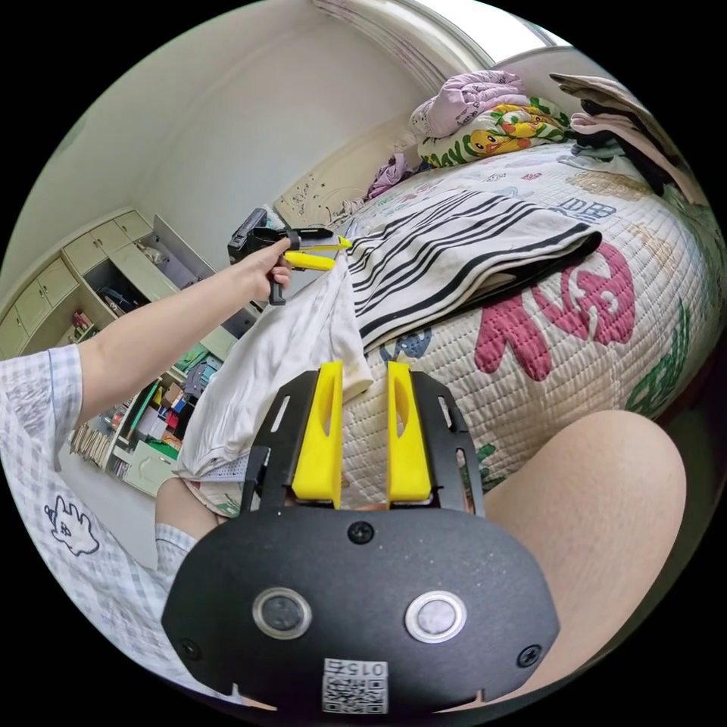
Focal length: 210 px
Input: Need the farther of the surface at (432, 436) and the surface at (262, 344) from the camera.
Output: The surface at (262, 344)
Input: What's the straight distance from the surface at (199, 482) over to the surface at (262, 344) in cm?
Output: 35.7 cm
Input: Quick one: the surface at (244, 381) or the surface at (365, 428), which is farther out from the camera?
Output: The surface at (244, 381)
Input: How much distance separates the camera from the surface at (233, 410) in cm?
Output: 30.2 cm
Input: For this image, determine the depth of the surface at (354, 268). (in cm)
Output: 38.9 cm
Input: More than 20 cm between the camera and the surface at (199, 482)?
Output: Yes
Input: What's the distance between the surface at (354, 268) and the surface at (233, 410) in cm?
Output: 33.6 cm
